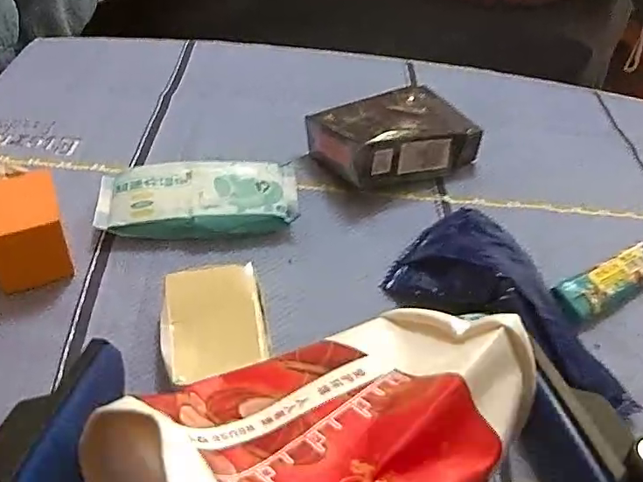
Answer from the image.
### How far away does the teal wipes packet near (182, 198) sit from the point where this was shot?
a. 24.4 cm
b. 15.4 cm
a

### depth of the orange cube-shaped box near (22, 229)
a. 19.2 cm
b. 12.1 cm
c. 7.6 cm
a

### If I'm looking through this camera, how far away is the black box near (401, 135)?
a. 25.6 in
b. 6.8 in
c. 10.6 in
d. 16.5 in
c

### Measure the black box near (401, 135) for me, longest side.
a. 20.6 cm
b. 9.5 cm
b

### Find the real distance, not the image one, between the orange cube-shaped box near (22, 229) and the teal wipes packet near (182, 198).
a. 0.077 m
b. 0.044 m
a

